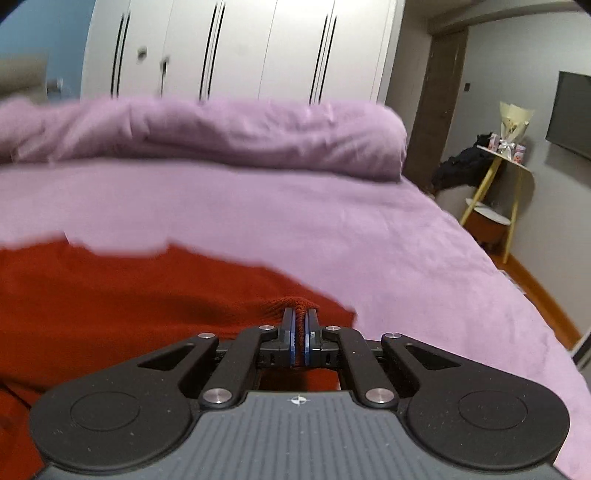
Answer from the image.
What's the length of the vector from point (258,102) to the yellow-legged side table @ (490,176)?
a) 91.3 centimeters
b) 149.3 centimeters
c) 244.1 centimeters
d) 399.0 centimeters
b
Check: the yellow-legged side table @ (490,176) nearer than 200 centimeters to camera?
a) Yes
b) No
a
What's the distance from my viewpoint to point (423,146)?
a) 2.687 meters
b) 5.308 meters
a
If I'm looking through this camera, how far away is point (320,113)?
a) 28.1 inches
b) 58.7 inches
a
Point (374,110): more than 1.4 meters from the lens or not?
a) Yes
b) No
b
